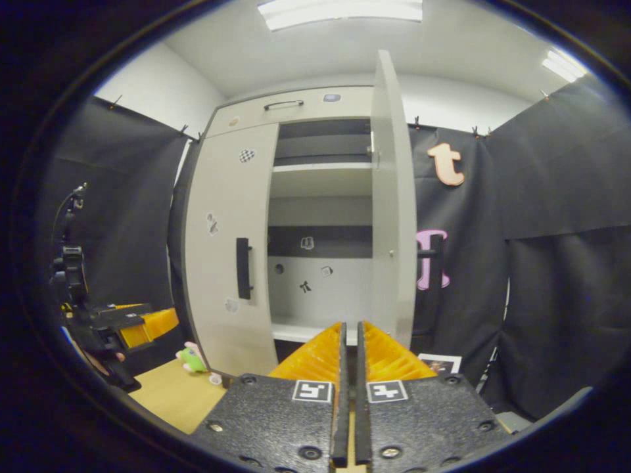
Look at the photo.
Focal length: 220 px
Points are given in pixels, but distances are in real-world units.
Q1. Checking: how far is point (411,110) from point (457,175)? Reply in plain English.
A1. Estimated: 534mm.

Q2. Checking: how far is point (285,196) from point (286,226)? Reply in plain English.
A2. Estimated: 114mm.

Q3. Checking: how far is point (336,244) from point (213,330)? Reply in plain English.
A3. Estimated: 471mm.

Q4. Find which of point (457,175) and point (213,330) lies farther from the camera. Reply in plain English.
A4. Point (457,175) is more distant.

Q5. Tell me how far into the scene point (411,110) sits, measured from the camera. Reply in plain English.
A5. Maybe 934mm.

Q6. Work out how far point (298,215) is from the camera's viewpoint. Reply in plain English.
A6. Depth: 695mm.

